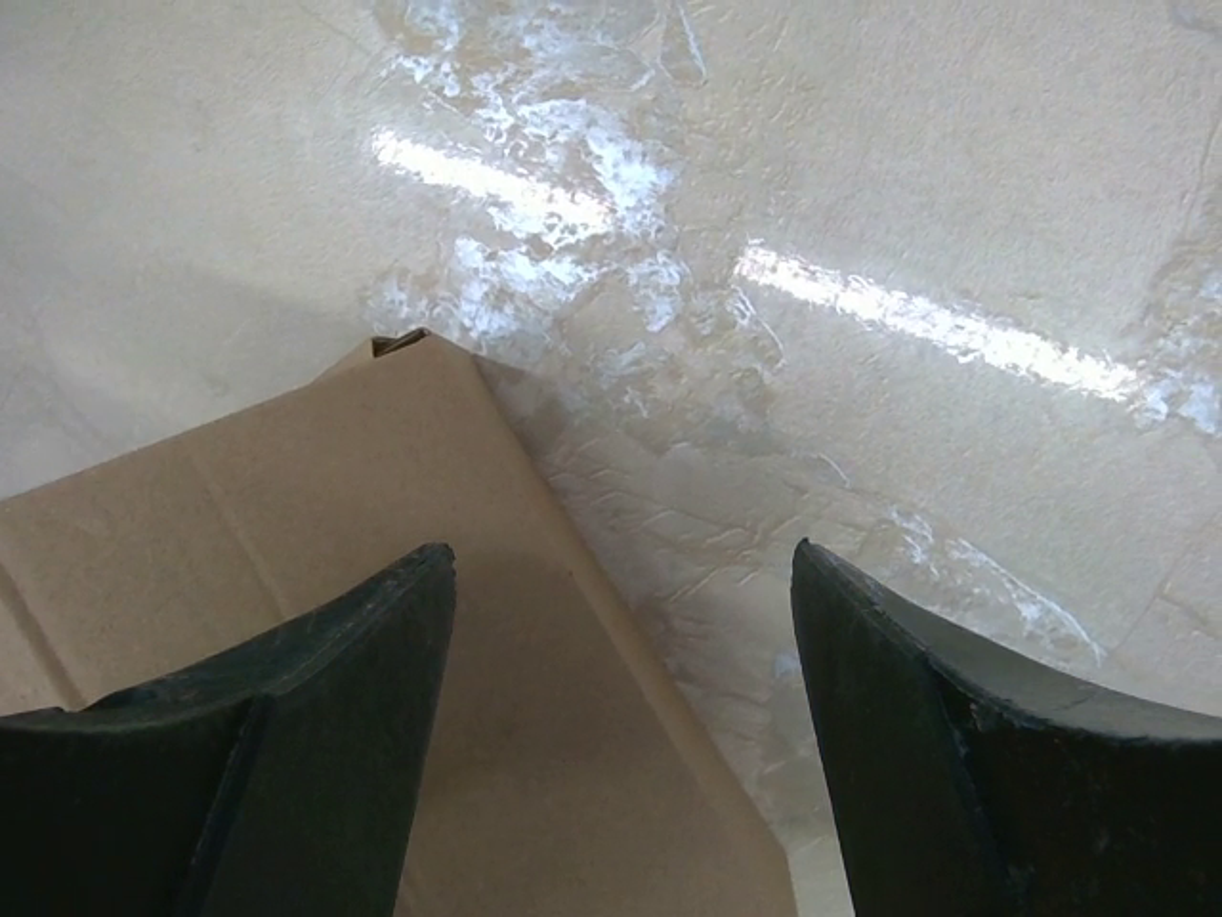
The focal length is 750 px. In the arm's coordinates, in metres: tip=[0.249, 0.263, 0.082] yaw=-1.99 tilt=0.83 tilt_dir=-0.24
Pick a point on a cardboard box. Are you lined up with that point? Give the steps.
Cardboard box: at (579, 793)
Where the gripper would land if lowered vertically: (669, 516)
Offset right in the image ≈ -0.012 m
Offset up in the image ≈ -0.055 m
Image right, in the arm's axes = (cos(yaw), sin(yaw)) = (cos(-1.99), sin(-1.99)) = (-0.407, -0.913)
Image up, in the arm's axes = (-sin(yaw), cos(yaw)) = (0.913, -0.407)
Move = offset right × image right + offset up × image up = -0.012 × (-0.407, -0.913) + (-0.055) × (0.913, -0.407) = (-0.045, 0.033) m
Goal = tip + move = (0.249, 0.263) + (-0.045, 0.033) = (0.204, 0.296) m
Distance to move = √((-0.045)² + 0.033²) = 0.056 m
Lined up (within 0.02 m)? 0.056 ≥ 0.02, so no
